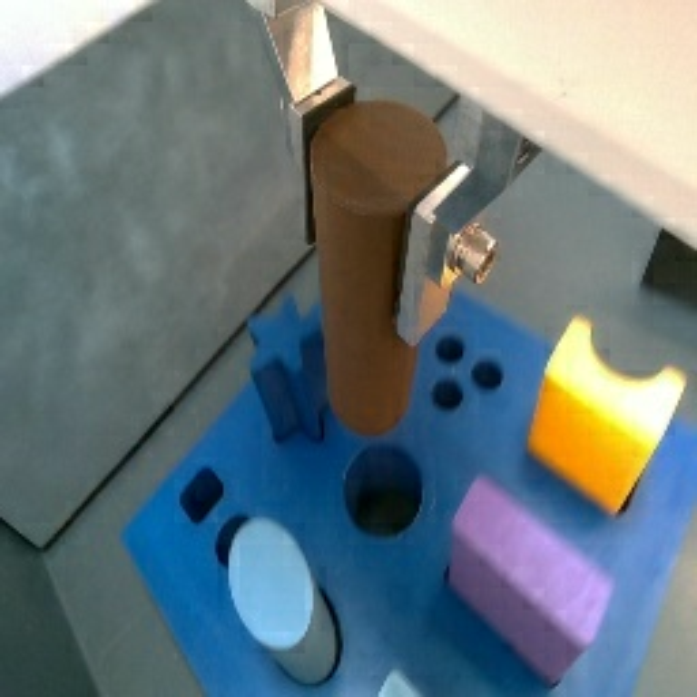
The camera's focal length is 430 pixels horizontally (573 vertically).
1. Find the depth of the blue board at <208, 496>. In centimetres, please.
I'd say 26.8 centimetres.
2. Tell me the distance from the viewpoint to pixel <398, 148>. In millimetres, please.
The camera is 122 millimetres from pixel <398, 148>.
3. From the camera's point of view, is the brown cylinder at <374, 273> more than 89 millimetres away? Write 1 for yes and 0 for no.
1
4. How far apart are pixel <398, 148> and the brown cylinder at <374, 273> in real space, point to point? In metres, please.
~0.028 metres
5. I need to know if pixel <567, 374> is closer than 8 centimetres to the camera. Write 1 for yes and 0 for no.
0
